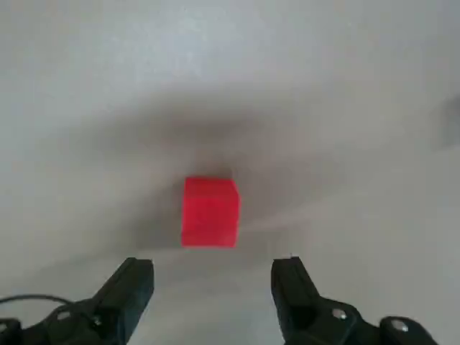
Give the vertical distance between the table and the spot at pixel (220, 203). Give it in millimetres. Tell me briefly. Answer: Its height is 35 mm.
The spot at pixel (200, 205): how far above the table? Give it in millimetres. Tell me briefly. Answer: Its height is 35 mm.
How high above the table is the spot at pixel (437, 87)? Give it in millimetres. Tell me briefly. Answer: Its height is 0 mm.
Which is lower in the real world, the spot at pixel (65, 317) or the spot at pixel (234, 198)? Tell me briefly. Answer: The spot at pixel (234, 198) is lower.
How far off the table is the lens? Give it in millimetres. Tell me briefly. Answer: The camera is at 186 mm.
